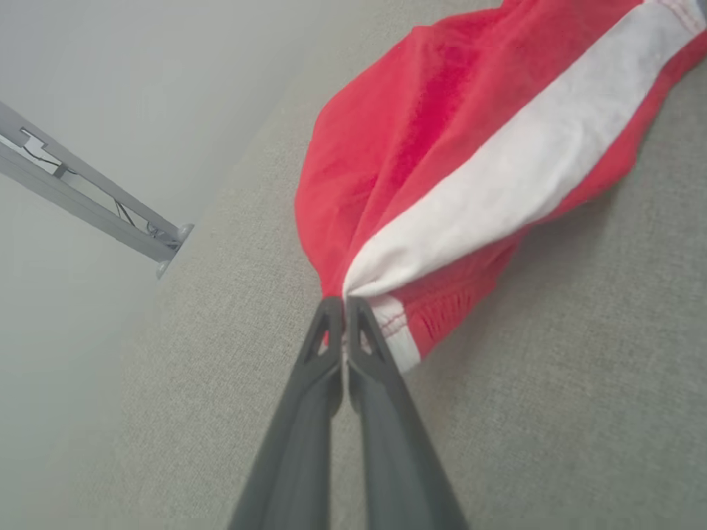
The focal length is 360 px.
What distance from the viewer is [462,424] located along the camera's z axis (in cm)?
16.6

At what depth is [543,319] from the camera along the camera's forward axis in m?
0.174

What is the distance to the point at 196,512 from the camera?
0.202 meters

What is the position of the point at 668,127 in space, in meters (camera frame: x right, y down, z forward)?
(0.171, -0.075, 0.195)

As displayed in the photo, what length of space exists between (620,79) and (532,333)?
0.128m

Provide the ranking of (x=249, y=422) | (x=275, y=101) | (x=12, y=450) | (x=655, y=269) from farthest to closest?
(x=275, y=101), (x=12, y=450), (x=249, y=422), (x=655, y=269)

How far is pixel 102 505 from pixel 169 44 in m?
0.623

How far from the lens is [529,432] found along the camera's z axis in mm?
155

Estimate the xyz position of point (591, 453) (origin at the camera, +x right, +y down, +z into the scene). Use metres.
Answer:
(0.098, 0.078, 0.144)

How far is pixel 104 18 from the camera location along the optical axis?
500 mm

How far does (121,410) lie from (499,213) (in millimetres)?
322

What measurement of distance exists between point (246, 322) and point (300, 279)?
0.051 meters

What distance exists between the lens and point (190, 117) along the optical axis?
62.1cm

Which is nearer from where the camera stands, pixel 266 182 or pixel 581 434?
pixel 581 434

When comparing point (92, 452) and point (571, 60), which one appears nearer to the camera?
point (571, 60)

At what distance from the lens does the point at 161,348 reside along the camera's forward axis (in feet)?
0.987

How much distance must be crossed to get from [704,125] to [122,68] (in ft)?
2.178

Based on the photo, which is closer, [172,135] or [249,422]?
[249,422]

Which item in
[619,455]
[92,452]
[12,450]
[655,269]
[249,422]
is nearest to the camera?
[619,455]

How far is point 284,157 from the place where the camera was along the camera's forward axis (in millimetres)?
353

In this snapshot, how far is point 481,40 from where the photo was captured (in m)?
0.201

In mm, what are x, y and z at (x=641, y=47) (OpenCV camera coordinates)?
(148, -112, 185)

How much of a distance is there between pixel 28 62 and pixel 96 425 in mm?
470
